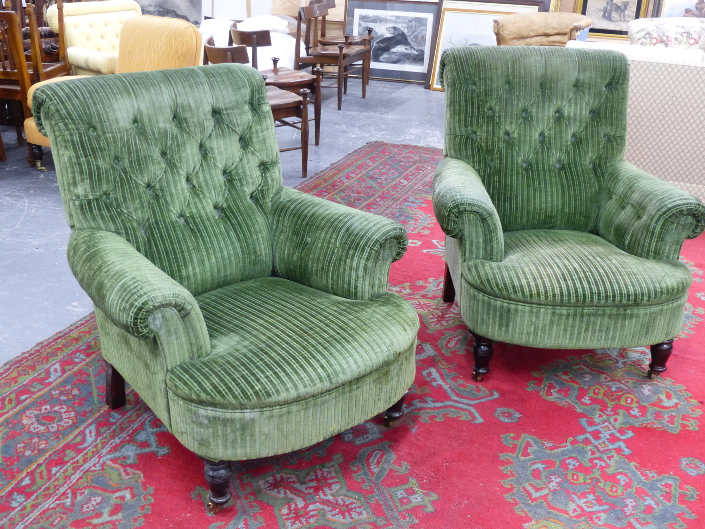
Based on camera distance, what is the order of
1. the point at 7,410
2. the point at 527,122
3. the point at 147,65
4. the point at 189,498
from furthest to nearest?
the point at 147,65
the point at 527,122
the point at 7,410
the point at 189,498

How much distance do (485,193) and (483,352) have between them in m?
0.56

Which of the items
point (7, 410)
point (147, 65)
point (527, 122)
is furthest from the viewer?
point (147, 65)

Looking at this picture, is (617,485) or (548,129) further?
(548,129)

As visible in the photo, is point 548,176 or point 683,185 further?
point 683,185

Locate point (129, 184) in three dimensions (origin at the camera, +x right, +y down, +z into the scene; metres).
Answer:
(-0.66, -0.24, 1.90)

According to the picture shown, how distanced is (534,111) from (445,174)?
0.50 m

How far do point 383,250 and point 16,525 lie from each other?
122 centimetres

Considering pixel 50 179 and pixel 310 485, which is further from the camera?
pixel 50 179

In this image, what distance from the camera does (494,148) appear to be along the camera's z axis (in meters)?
2.58

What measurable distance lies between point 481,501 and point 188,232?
1166mm

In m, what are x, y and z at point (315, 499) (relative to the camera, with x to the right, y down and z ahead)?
(-0.10, 0.64, 1.77)

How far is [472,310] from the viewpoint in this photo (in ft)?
7.25

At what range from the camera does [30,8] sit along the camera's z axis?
4.14 m

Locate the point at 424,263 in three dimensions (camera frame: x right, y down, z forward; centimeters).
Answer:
(36, 0, 320)

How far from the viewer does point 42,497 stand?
173 cm

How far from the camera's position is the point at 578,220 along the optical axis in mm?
2604

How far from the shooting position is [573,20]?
241 inches

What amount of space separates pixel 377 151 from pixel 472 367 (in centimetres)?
280

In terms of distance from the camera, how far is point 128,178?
6.23 feet

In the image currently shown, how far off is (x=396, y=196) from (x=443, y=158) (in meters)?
1.43

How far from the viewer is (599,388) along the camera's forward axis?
2293 millimetres

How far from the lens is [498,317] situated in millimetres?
2146
